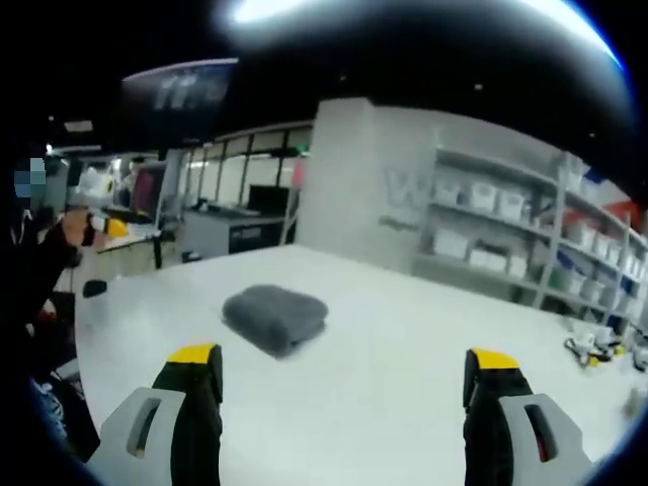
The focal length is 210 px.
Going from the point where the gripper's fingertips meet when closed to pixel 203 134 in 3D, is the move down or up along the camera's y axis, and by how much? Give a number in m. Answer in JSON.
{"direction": "up", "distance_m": 0.439}

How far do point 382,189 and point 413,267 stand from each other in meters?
1.07

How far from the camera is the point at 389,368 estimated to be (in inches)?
14.69

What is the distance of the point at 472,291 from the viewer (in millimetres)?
2297

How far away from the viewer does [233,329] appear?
0.40 metres

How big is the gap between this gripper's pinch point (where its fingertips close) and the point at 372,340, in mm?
371

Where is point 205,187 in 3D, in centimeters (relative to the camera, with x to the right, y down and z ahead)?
(-352.3, -172.6, 467.5)

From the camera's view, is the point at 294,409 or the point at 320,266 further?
the point at 320,266

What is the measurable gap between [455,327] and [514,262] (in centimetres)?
200.4

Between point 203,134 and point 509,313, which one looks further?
point 509,313

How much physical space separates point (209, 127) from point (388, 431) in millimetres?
868

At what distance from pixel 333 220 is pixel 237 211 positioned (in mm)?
1327

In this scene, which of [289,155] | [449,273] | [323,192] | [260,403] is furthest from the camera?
[289,155]

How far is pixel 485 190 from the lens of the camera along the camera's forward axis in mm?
1596

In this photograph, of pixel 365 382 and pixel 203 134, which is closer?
pixel 365 382

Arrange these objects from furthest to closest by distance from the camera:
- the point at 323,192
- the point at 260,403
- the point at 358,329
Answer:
the point at 323,192
the point at 358,329
the point at 260,403

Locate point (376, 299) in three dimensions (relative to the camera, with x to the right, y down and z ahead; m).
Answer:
(0.126, 0.155, 0.703)

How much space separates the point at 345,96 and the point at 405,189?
1622mm

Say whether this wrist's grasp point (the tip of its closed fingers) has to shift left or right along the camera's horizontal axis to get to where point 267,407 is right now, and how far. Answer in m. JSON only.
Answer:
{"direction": "left", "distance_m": 0.114}

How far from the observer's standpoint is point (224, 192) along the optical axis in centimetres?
440.0

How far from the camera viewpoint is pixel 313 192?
112.77 inches

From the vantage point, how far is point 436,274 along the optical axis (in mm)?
2461

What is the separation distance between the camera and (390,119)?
246.0 cm

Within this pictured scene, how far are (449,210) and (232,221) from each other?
2.51 meters

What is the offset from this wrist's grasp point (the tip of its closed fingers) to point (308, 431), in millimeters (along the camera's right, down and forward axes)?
(-52, 185, 85)

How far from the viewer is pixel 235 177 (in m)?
4.23

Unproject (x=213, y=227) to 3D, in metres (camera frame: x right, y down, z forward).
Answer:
(-1.438, -0.297, 2.147)
